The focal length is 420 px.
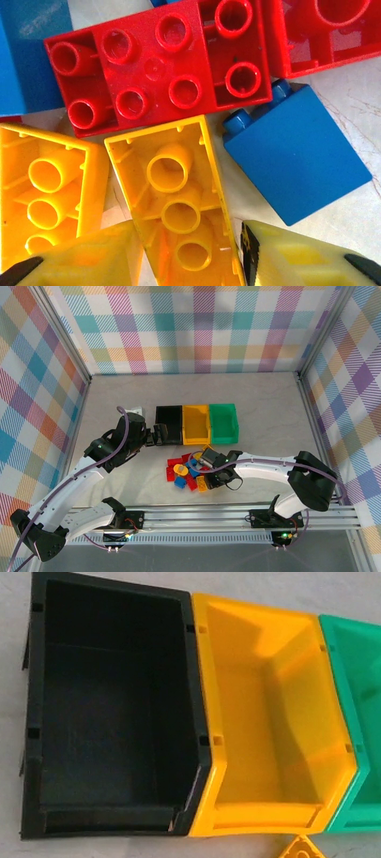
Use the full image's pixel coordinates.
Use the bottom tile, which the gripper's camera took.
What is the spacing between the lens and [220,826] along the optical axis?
1.026 feet

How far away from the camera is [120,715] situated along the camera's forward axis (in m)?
0.353

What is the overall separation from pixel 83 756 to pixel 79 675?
0.073m

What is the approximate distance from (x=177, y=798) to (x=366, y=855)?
0.700 ft

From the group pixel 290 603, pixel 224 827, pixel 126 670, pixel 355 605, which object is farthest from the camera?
pixel 355 605

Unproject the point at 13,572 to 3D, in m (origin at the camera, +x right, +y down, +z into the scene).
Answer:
(-0.158, -0.128, 0.367)

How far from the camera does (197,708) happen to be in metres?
0.295

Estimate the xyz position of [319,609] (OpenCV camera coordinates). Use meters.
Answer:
(0.146, -0.121, 0.521)

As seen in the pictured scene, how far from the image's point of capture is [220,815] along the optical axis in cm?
30.9

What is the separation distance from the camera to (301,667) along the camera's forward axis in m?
0.386

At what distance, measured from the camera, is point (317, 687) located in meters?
0.365

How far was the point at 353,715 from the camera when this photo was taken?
0.355m

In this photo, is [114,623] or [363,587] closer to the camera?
[114,623]

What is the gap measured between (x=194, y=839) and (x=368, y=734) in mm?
233

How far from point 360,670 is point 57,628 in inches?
12.46

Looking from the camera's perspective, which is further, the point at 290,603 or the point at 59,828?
the point at 290,603

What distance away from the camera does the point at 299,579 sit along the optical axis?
527 mm
